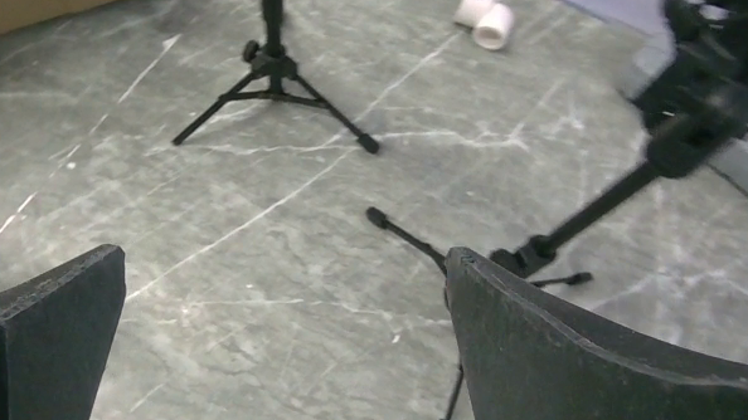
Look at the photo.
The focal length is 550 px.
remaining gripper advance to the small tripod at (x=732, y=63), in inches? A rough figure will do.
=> 3in
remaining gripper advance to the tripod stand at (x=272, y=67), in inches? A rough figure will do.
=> 12in
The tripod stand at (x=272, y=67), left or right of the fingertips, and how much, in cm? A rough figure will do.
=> 2cm left
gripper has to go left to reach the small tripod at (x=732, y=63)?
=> No
